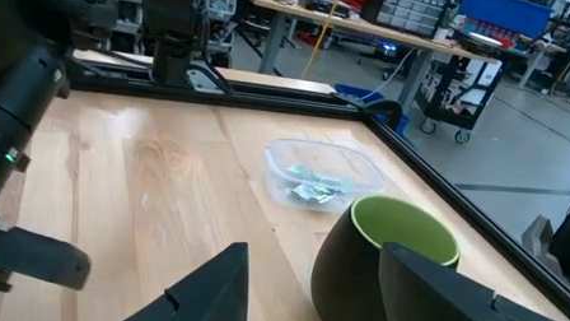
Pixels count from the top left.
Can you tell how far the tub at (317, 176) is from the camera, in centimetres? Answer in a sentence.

Relative to the camera, the tub at (317, 176) sits at a depth of 52.6 centimetres.

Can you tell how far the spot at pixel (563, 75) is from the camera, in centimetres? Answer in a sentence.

Relative to the camera, the spot at pixel (563, 75) sits at a depth of 495.0 centimetres.

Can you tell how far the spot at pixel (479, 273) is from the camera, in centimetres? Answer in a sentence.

Relative to the camera, the spot at pixel (479, 273) sits at a depth of 47.0 centimetres.

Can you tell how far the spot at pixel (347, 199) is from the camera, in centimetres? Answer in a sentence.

Relative to the camera, the spot at pixel (347, 199) sits at a depth of 52.0 centimetres.

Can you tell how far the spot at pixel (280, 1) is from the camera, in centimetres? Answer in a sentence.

Relative to the camera, the spot at pixel (280, 1) sits at a depth of 223.9 centimetres.

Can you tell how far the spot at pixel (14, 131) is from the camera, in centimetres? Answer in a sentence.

Relative to the camera, the spot at pixel (14, 131) sits at a depth of 23.2 centimetres.

